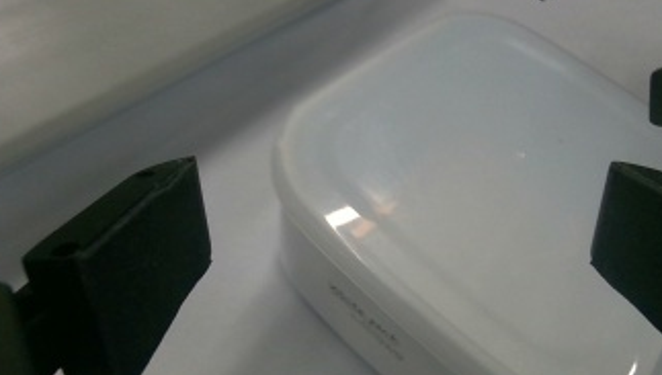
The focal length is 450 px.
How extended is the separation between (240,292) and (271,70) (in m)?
0.115

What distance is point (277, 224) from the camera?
0.177 metres

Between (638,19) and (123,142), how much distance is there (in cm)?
36.3

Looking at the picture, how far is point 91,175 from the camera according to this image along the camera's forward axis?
0.178 meters

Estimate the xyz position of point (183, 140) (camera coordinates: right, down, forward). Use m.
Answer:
(-0.062, -0.020, 0.194)

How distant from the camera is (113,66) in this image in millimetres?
194

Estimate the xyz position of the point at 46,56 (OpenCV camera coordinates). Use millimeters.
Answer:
(-115, -53, 190)

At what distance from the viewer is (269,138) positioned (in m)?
0.201

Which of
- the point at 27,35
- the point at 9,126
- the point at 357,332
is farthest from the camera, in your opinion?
the point at 27,35

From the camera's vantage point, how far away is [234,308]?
0.513 ft

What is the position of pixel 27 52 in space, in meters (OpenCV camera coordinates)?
(-0.121, -0.054, 0.190)

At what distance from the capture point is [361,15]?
264 mm

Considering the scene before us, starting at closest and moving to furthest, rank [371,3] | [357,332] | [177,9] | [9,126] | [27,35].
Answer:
[357,332], [9,126], [27,35], [177,9], [371,3]

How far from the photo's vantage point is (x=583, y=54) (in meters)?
0.281

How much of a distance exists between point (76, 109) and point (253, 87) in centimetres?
7.3

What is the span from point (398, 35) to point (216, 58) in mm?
105

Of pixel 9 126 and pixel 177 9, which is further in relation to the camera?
pixel 177 9

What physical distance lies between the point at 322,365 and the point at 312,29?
178 millimetres

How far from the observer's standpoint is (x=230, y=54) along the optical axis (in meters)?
0.227

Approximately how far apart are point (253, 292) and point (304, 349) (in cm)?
2.7

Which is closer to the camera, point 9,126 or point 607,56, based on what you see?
point 9,126

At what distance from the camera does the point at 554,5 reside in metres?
0.311

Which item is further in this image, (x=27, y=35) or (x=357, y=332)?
(x=27, y=35)
